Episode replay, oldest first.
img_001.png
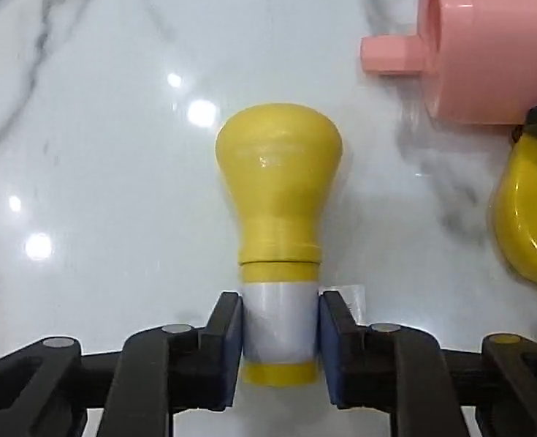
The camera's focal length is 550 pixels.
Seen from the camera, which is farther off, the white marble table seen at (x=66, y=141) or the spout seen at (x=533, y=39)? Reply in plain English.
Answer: The white marble table, I'd say.
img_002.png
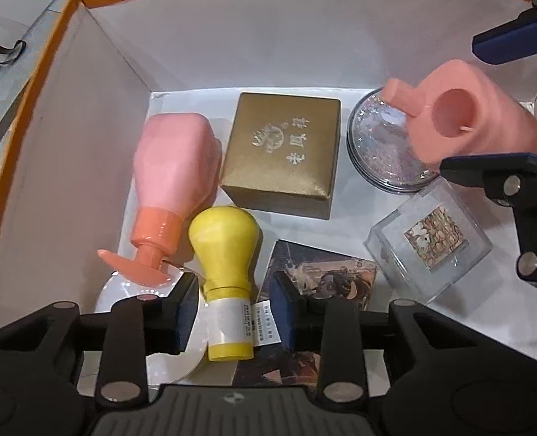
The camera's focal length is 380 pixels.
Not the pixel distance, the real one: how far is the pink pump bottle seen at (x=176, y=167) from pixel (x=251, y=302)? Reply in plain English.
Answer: The distance is about 85 millimetres.
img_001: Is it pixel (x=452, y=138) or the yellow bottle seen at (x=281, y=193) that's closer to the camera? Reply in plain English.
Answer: That would be the yellow bottle seen at (x=281, y=193).
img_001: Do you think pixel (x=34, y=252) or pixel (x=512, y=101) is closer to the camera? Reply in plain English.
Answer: pixel (x=512, y=101)
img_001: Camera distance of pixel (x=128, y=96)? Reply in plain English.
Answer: About 207 millimetres from the camera.
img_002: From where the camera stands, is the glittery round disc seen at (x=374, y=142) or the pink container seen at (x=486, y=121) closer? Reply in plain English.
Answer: It looks like the pink container is nearer.
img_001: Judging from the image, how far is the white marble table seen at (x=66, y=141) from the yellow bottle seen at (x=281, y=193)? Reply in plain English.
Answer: I'd say 102 millimetres.
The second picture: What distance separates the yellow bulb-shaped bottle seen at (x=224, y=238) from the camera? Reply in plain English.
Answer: Around 197 millimetres.
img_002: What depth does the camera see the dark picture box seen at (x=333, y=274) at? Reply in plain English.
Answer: I'd estimate 195 millimetres.
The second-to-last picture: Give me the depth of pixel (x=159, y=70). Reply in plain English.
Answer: Somewhere near 209 millimetres.
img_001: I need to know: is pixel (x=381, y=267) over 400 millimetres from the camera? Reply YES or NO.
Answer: NO
